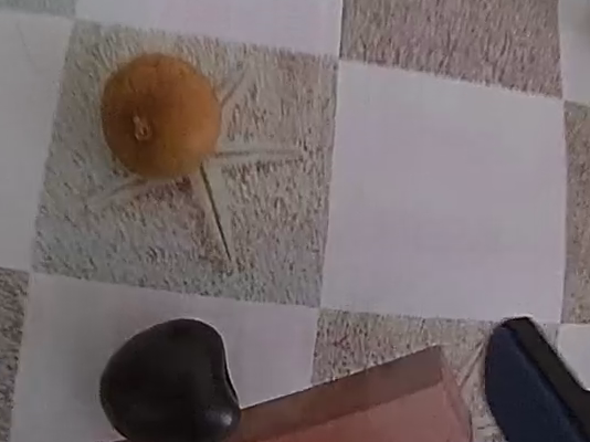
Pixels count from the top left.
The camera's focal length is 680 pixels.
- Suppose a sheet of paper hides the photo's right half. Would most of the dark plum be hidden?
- no
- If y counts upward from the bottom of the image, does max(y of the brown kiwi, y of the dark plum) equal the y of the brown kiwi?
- yes
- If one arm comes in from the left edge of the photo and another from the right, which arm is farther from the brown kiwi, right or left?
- right
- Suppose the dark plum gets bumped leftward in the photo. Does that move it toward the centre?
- no
